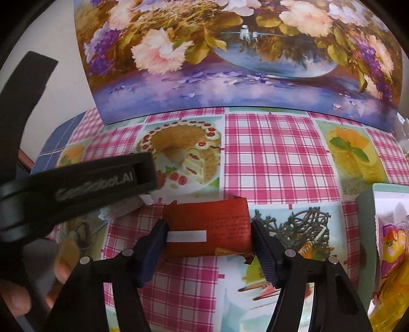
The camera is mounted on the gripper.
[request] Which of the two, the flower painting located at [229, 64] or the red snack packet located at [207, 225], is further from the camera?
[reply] the flower painting
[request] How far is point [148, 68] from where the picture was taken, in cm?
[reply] 16.6 centimetres
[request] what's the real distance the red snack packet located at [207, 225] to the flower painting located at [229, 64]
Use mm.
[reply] 183 millimetres
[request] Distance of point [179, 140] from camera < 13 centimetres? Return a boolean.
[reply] false
